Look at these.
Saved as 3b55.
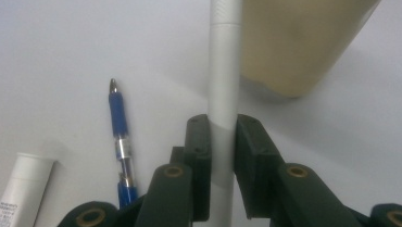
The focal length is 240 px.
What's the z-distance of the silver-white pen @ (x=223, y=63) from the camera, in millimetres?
87
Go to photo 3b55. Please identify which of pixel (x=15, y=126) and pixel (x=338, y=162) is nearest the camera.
pixel (x=338, y=162)
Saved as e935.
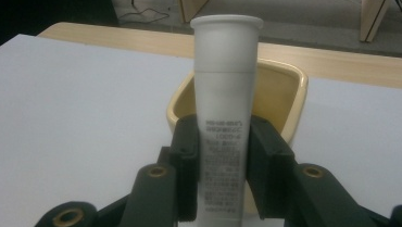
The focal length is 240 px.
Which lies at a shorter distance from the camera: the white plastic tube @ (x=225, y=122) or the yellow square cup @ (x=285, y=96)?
white plastic tube
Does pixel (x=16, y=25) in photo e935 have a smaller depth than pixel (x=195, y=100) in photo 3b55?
No
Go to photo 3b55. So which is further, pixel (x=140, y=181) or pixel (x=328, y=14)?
pixel (x=140, y=181)
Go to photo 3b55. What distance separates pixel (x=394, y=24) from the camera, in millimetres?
207
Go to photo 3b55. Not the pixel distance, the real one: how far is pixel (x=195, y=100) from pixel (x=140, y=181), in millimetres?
79
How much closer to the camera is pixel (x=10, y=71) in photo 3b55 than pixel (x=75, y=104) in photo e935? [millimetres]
109
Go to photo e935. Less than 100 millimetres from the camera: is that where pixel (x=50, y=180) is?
No
